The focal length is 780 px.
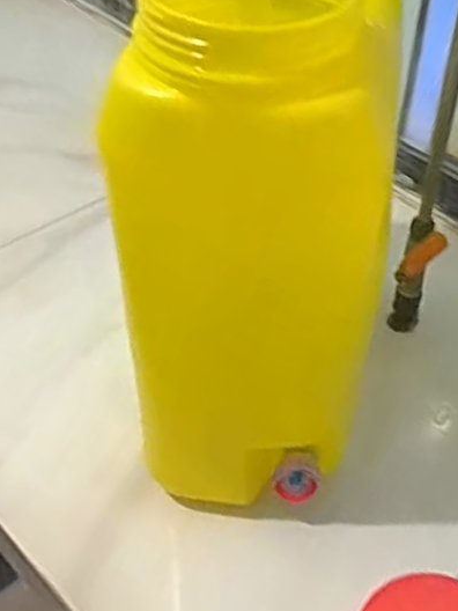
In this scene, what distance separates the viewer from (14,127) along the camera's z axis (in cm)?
106.8

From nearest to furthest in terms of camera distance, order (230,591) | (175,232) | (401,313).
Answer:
(175,232)
(230,591)
(401,313)

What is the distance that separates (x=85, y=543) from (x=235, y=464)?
5.58 inches

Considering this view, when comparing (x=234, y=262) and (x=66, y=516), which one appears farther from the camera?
(x=66, y=516)

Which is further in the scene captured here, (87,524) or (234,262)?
(87,524)

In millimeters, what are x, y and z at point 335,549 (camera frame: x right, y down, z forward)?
(86, 197, 619)

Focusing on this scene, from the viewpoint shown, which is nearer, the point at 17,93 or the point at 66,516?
the point at 66,516

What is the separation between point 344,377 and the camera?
589 mm

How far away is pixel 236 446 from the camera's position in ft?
1.976

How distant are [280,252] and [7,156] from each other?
0.680 meters

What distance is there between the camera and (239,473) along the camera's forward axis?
2.041 ft

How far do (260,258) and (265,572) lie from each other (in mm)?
278

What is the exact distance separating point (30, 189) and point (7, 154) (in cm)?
5.3

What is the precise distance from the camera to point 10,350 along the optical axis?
800mm

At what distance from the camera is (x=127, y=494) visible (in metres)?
0.667

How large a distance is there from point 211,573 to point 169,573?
0.034 metres

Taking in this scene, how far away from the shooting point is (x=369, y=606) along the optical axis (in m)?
0.568

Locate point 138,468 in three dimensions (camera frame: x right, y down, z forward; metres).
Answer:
(-0.079, 0.142, 0.684)

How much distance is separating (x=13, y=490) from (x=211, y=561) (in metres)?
0.182

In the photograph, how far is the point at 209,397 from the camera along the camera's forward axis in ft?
1.874

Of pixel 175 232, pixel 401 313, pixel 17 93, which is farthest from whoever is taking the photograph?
pixel 17 93

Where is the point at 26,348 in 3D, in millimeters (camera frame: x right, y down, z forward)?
(-203, 44, 803)

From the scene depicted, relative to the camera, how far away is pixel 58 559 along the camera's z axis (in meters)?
0.637
